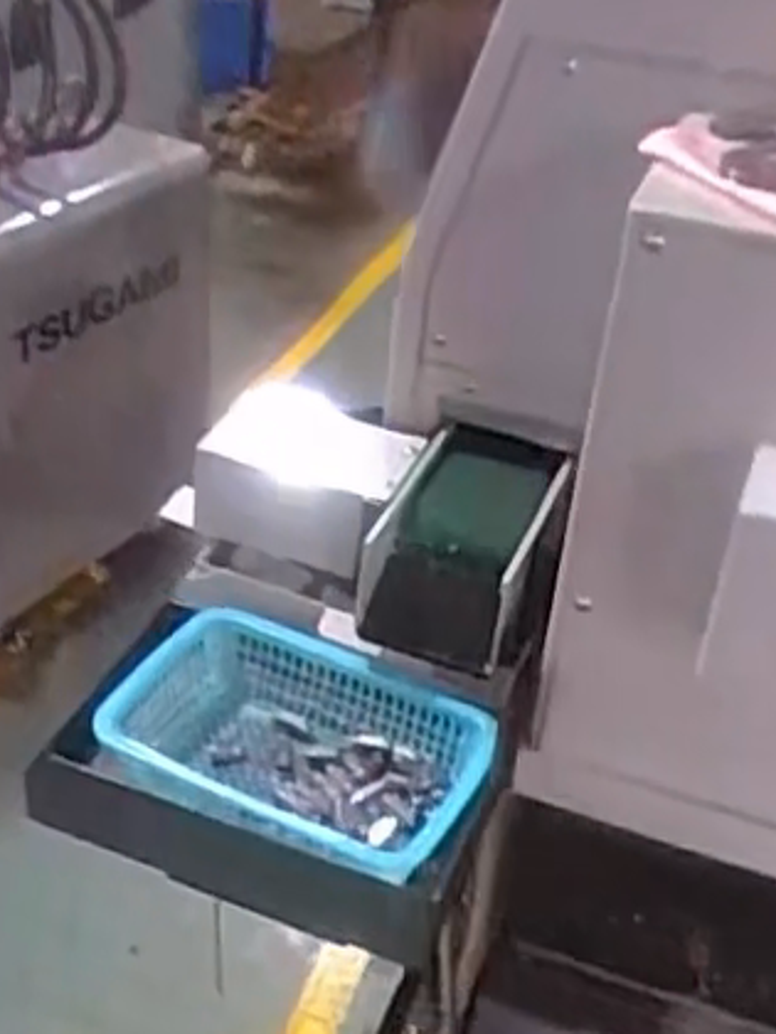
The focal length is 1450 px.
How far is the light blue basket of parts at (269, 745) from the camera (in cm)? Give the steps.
Edges: (131, 669), (466, 817)
True size ≈ 23.7 cm
Apparent size = sqrt((466 - 131)^2 + (817 - 669)^2) = 366 px
Distance from the camera = focal length * true size / apparent size = 1450 * 23.7 / 366 = 93.9 cm
